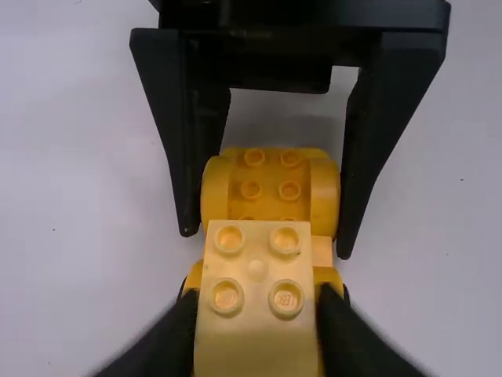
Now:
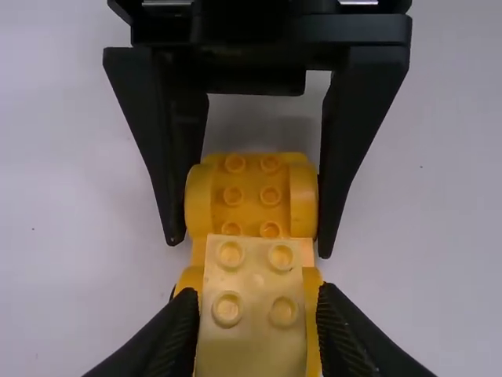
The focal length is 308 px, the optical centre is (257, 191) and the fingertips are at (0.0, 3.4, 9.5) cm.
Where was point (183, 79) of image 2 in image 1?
[209, 71]
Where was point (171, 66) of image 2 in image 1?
[196, 54]
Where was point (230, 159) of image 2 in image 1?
[249, 153]
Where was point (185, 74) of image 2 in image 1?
[211, 65]
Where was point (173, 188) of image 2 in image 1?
[190, 179]
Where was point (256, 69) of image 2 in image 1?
[283, 63]
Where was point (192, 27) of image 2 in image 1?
[221, 9]
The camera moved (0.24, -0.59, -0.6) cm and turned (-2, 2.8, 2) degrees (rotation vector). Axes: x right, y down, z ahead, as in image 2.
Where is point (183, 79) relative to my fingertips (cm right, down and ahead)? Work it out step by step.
In image 1: (209, 71)
Lens distortion: small
Corrected for the turn = (209, 71) rotated by (2, -2.8, -2) degrees = (188, 59)
Disparity in y = 59 - 79 = -20 px
Pixels from centre = 59 - 191 = -132 px
Depth = (focal length * move down - pixels from centre * move ahead) / disparity = (308 * (-0.59) - (-132) * (-0.6)) / (-20) = (-181.72 - 79.2) / (-20) = -260.92 / (-20) = 13.0 cm
Right of the camera = (x - centre x) * depth / focal length = (183 - 257) * 13.0 / 308 = -3.1 cm
Down from the camera = (y - centre y) * depth / focal length = (79 - 191) * 13.0 / 308 = -4.7 cm
Offset = (right, down, depth) - fingertips = (-3.1, -4.7, 13.0) - (0.0, 3.4, 9.5) = (-3.1, -8.1, 3.5) cm
Between the fingers? no
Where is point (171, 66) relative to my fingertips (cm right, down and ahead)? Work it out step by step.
In image 1: (196, 54)
Lens distortion: small
Corrected for the turn = (196, 54) rotated by (2, -2.8, -2) degrees = (174, 42)
Disparity in y = 42 - 66 = -24 px
Pixels from centre = 42 - 191 = -149 px
Depth = (focal length * move down - pixels from centre * move ahead) / disparity = (308 * (-0.59) - (-149) * (-0.6)) / (-24) = (-181.72 - 89.4) / (-24) = -271.12 / (-24) = 11.3 cm
Right of the camera = (x - centre x) * depth / focal length = (171 - 257) * 11.3 / 308 = -3.2 cm
Down from the camera = (y - centre y) * depth / focal length = (66 - 191) * 11.3 / 308 = -4.6 cm
Offset = (right, down, depth) - fingertips = (-3.2, -4.6, 11.3) - (0.0, 3.4, 9.5) = (-3.2, -8.0, 1.8) cm
Between the fingers? no
